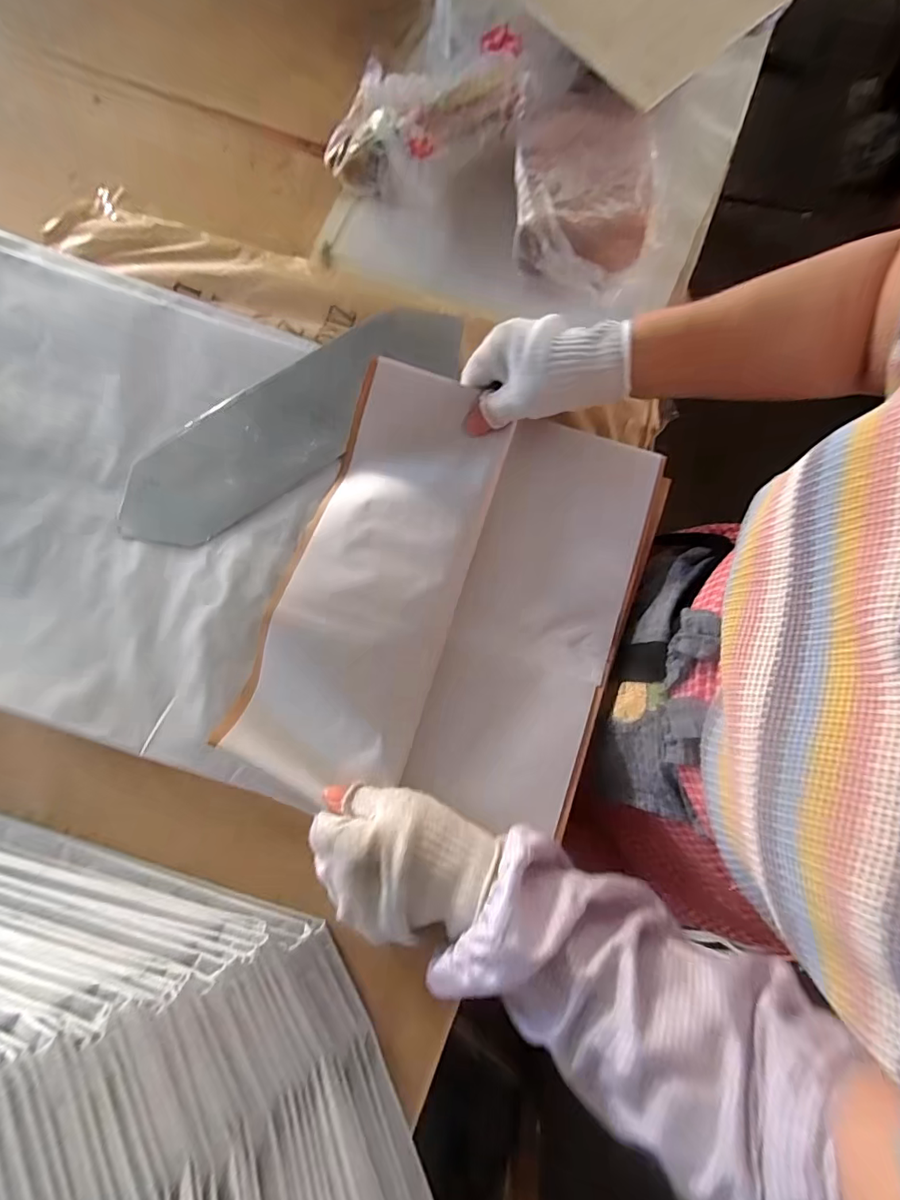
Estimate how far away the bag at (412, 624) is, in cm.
35.6
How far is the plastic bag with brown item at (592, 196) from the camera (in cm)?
43.1
